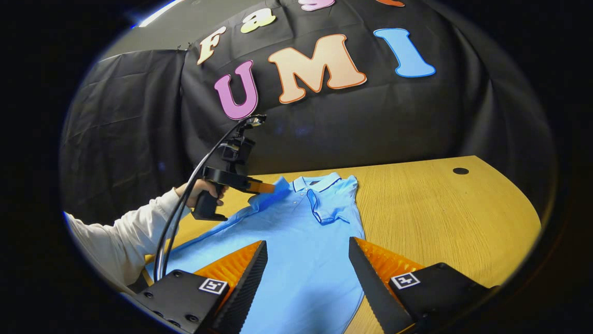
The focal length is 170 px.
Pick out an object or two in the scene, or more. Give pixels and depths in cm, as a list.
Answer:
- table [441, 213]: 21.3 cm
- folded sleeve [323, 211]: 33.7 cm
- shirt [286, 229]: 32.8 cm

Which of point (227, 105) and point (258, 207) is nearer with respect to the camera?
point (258, 207)

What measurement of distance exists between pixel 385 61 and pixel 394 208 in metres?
0.58

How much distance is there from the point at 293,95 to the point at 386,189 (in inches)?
21.08

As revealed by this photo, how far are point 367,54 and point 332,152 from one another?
49.6 cm

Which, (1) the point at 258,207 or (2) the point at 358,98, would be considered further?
(2) the point at 358,98

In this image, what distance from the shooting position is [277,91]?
0.65 metres

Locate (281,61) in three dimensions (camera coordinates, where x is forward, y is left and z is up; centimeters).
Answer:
(58.5, 7.3, 52.5)

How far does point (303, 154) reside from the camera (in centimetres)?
72.6

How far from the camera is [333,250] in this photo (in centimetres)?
23.5

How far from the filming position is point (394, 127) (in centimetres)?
51.8

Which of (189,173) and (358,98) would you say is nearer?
(358,98)

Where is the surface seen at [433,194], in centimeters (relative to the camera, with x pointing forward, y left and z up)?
(28.0, -31.8, -7.1)

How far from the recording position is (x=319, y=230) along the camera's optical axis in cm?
29.8

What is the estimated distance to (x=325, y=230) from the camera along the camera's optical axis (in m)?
0.29

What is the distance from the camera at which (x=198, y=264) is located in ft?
0.78

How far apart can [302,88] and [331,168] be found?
0.41m

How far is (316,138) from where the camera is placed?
0.67 meters
